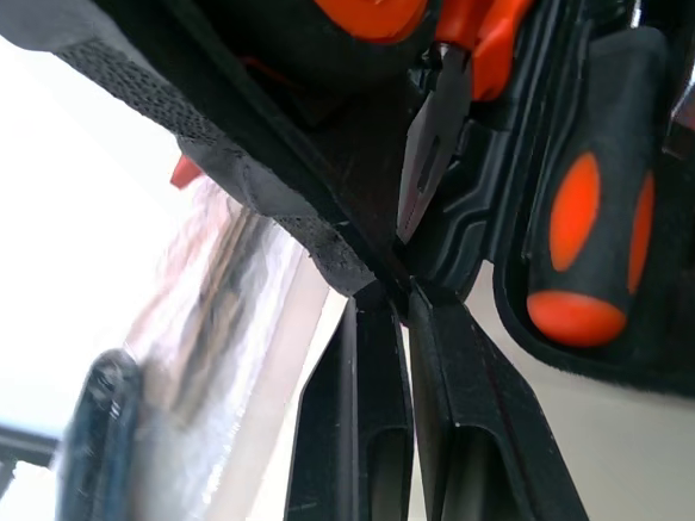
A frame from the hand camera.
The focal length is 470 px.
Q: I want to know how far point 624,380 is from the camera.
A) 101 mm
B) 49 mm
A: A
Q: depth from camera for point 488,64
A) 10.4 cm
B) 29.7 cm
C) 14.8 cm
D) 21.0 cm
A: C
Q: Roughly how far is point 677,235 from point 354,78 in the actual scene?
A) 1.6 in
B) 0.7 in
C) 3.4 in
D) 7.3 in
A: C
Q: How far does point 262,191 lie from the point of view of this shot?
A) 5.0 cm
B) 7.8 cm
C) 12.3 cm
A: B
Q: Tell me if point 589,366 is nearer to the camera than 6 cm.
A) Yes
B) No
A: B
